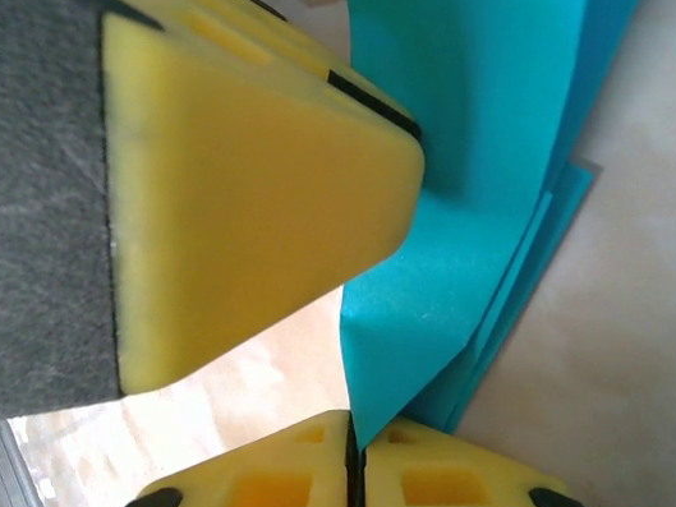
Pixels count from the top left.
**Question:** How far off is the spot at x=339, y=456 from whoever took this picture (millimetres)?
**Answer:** 73 millimetres

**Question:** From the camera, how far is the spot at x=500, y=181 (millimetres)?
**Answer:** 68 millimetres

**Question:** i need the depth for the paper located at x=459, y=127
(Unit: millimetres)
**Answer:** 70 millimetres

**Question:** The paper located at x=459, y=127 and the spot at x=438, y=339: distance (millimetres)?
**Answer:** 33 millimetres

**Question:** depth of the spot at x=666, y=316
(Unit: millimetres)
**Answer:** 61 millimetres

